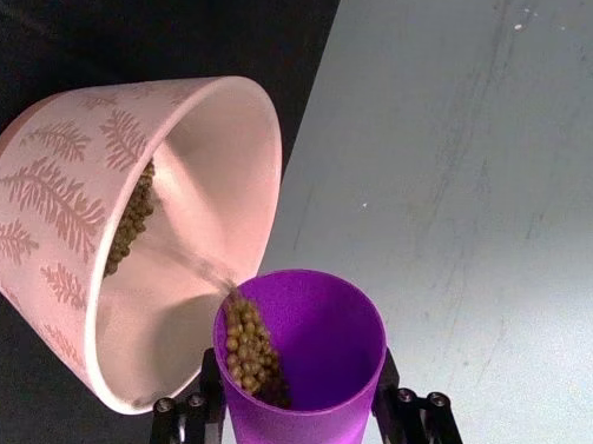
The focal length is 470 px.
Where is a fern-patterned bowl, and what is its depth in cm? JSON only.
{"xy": [130, 331], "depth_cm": 21.1}
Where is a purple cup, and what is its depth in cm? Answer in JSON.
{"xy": [324, 323], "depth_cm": 16.3}
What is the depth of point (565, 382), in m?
0.621
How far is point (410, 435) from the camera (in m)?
0.128
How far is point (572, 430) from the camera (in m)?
0.612
